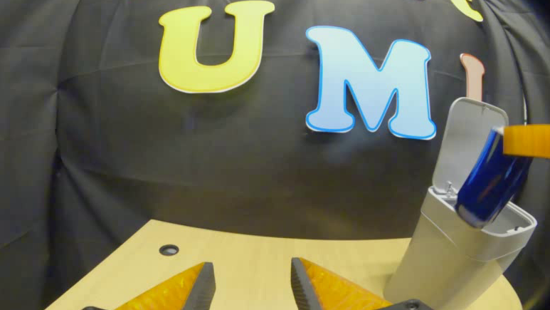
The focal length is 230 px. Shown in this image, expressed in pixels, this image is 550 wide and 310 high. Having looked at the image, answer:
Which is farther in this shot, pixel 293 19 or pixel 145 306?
pixel 293 19

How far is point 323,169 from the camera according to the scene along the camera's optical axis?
2.025 feet

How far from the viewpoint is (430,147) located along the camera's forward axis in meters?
0.565

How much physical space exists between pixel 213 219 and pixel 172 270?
22.9 cm

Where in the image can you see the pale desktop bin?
(445, 261)

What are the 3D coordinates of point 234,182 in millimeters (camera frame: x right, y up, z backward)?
(-115, -89, -634)

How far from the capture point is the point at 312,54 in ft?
1.837

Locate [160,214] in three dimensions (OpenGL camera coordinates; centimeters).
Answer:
(-38.2, -22.8, -67.1)

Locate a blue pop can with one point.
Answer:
(490, 182)

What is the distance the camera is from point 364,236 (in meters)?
0.668

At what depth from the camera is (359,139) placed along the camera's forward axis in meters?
0.594

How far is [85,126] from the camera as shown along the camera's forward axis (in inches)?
24.12

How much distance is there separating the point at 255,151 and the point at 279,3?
0.504 meters

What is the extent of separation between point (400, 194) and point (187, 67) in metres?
0.757

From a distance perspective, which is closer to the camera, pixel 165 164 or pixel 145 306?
pixel 145 306

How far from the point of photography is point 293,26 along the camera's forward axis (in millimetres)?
545

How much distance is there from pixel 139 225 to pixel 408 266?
843 millimetres

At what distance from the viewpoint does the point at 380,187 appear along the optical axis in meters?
0.620
